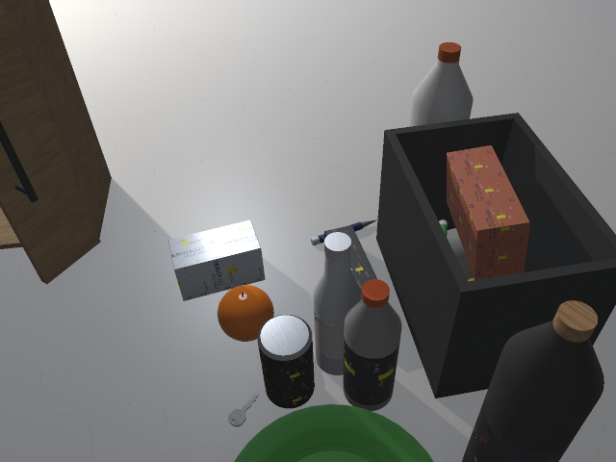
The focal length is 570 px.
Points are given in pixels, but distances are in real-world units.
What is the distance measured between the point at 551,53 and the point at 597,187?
1.657ft

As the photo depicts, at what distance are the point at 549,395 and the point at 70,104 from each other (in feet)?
2.614

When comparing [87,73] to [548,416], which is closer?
[548,416]

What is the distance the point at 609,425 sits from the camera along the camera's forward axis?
2.345 ft

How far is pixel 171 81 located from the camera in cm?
135.4

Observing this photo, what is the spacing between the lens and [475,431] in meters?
0.612

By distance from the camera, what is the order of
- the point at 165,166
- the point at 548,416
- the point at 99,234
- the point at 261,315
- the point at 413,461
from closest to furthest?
the point at 548,416 < the point at 413,461 < the point at 261,315 < the point at 99,234 < the point at 165,166

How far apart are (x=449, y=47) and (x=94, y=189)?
0.624m

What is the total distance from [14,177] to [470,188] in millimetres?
615

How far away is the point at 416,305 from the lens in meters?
0.774

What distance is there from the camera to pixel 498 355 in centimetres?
69.9

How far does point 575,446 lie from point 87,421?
616 mm

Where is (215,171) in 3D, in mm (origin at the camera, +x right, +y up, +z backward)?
(-180, 115, -1104)

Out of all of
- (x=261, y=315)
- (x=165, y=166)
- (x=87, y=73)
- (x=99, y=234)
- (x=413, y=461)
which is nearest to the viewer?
(x=413, y=461)

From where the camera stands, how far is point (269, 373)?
69.6 centimetres

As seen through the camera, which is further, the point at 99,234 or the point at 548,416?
the point at 99,234

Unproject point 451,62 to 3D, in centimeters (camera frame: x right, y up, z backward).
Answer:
(19.8, 23.2, -78.3)

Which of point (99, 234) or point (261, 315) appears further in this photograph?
point (99, 234)

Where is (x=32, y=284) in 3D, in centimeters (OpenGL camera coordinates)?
(-44.2, -8.6, -91.3)

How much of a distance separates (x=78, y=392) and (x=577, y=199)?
0.692 m

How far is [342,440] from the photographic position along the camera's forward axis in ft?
2.312

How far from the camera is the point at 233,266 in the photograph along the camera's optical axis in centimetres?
85.9

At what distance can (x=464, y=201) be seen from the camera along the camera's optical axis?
723 millimetres
